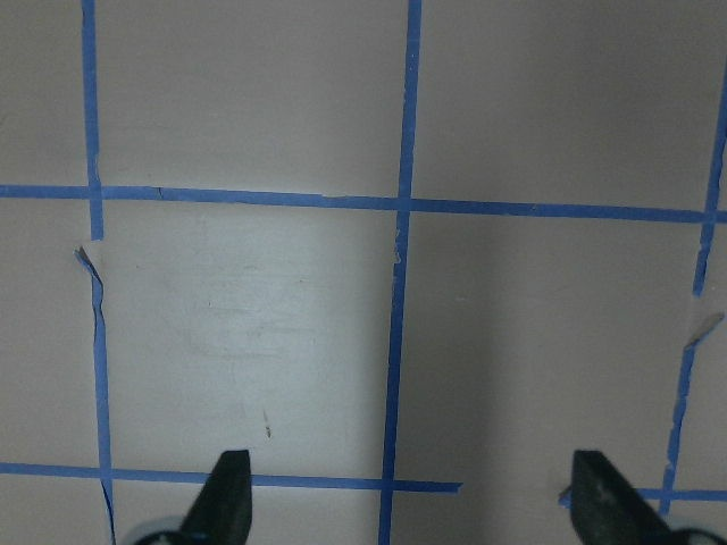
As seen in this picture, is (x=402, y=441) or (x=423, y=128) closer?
(x=423, y=128)

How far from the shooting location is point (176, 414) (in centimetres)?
44.3

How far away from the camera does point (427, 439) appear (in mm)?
447

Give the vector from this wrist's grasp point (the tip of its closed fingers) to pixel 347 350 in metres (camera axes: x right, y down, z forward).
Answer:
(-0.030, 0.007, 0.273)

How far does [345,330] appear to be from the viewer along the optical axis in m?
0.431

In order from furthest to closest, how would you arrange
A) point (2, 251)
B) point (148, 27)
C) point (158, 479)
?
point (158, 479), point (2, 251), point (148, 27)

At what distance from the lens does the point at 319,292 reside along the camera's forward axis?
16.75 inches

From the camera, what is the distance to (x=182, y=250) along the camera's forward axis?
0.420 meters

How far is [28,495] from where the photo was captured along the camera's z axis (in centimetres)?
45.6

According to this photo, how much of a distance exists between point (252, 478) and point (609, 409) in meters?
0.309

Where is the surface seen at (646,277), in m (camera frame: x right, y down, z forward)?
(0.224, 0.005, 0.422)

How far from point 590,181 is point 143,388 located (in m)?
0.400

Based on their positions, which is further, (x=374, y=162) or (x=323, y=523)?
(x=323, y=523)

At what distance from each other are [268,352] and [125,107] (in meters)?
0.221

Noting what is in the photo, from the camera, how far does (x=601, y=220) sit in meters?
0.415

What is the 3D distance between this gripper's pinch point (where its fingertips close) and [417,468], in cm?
31.3

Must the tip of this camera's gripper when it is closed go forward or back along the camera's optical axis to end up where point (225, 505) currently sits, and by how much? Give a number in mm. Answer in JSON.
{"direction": "back", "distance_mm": 40}

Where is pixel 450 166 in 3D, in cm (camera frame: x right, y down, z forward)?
(6.4, -8.2, 40.8)

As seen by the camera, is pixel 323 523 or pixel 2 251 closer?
pixel 2 251

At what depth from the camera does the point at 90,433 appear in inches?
17.56

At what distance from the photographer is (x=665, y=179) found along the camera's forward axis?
0.409 metres

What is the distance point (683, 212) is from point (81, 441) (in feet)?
1.740

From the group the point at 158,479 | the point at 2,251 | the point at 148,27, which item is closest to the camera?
the point at 148,27

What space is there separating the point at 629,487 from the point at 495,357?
12.41 inches

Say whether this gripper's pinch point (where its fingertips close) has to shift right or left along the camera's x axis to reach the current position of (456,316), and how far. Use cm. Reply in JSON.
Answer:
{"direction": "right", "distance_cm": 6.0}

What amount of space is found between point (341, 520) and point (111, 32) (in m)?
0.437

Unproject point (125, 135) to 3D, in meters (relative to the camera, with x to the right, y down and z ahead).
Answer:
(-0.187, -0.105, 0.405)
